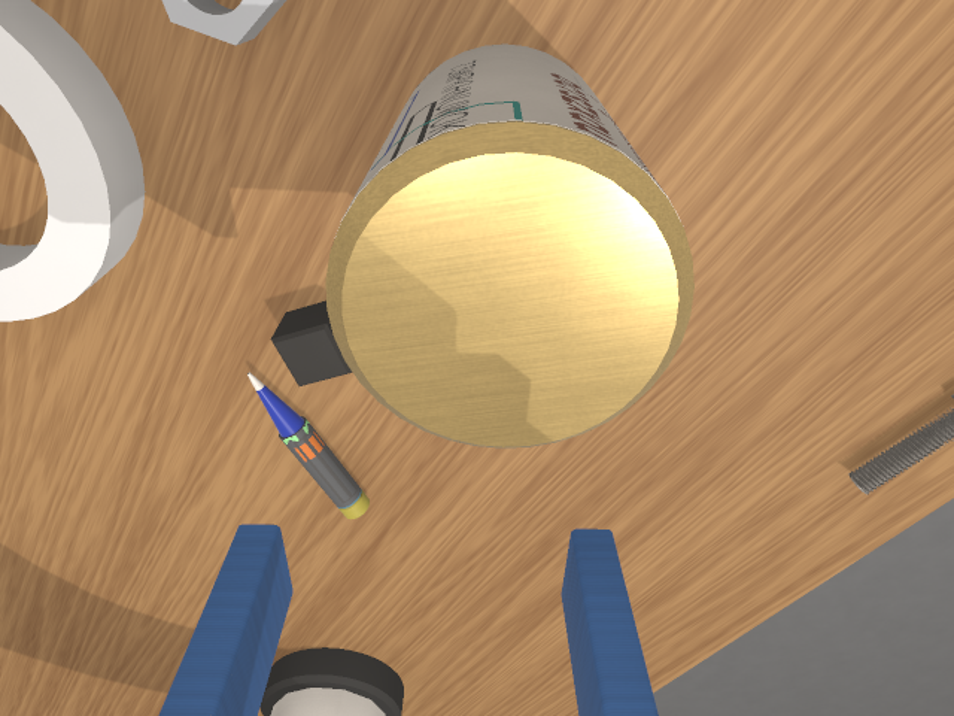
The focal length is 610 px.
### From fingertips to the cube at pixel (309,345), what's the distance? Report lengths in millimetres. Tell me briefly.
119 mm from the fingertips.

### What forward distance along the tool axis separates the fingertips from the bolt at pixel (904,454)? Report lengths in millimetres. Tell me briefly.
The bolt at pixel (904,454) is 114 mm ahead.

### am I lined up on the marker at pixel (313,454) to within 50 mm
no

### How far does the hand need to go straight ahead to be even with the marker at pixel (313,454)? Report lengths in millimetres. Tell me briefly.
The marker at pixel (313,454): 120 mm.

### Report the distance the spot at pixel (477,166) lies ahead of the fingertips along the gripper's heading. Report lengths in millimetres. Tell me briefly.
16 mm.

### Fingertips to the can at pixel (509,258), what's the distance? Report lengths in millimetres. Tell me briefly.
68 mm from the fingertips.

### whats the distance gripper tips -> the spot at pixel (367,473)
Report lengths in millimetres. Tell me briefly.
approx 169 mm

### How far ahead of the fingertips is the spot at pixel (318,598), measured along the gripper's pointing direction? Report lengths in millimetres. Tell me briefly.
About 137 mm.

